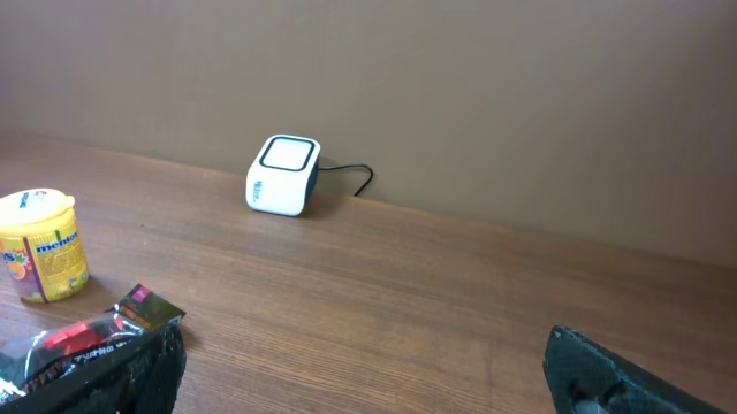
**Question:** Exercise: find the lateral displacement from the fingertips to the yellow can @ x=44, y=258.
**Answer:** left by 28.2 centimeters

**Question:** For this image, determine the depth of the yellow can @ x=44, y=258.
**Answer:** 32.3 centimeters

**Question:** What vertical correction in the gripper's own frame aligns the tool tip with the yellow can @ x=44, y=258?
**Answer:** down by 10.5 centimeters

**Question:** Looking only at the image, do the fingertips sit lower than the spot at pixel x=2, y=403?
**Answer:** no

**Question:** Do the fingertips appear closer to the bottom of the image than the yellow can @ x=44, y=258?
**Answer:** yes

